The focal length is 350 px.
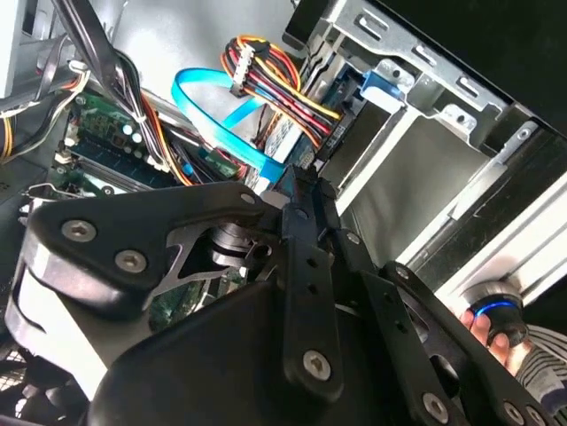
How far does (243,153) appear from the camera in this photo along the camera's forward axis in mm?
156

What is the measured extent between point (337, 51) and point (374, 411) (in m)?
0.153

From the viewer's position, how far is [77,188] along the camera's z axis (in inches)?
12.72

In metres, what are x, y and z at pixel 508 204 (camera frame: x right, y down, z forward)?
(0.100, -0.003, 0.154)

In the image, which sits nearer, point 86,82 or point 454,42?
point 454,42

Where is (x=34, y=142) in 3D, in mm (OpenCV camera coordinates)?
(-211, -59, 296)

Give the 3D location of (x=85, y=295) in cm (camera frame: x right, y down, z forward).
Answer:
(-3.7, 1.6, 6.6)

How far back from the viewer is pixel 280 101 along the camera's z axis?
0.154 m

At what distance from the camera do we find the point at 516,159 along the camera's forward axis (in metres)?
0.148

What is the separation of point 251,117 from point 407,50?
0.183 m

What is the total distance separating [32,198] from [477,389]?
0.349 metres

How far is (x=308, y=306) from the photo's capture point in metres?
0.076

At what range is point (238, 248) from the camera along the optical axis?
108 millimetres

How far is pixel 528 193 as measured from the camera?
0.151 metres

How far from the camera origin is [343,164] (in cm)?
16.8

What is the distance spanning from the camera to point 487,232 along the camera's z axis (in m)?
0.162

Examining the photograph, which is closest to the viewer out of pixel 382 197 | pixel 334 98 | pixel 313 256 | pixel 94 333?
pixel 94 333

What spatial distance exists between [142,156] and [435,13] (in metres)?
0.254

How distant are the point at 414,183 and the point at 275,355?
0.199 metres

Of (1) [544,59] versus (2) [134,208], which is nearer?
(2) [134,208]

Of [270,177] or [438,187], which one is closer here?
[270,177]

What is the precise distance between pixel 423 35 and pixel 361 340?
0.105 m

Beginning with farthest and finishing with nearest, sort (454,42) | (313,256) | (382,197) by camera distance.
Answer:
(382,197) > (454,42) > (313,256)
